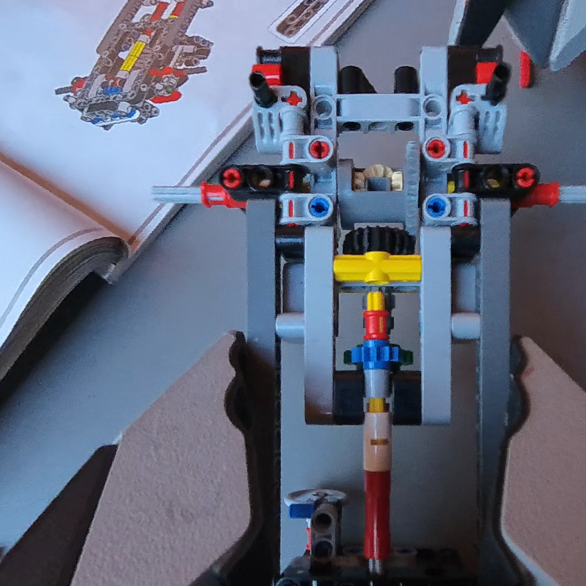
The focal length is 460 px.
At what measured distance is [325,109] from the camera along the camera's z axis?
150 millimetres

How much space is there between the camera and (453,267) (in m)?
0.130

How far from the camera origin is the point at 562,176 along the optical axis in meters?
0.222

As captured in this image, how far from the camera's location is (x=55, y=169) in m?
0.258

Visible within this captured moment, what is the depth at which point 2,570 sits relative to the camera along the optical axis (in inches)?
2.75

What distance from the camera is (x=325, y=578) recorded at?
0.114 metres

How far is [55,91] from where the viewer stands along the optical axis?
28.0 cm

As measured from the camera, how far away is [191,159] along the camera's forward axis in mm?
251

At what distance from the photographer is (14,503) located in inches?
7.53
